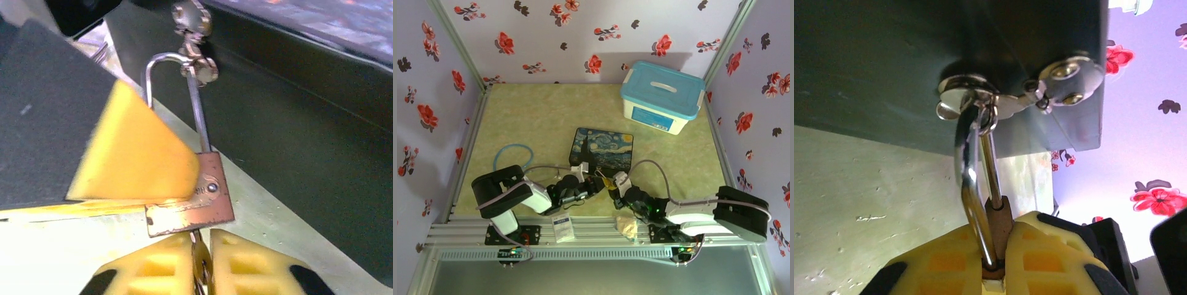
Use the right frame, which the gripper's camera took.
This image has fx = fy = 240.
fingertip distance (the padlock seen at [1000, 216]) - 0.4 inches.
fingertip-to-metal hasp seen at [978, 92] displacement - Left 0.2 inches, then up 2.2 inches, then back 0.4 inches.
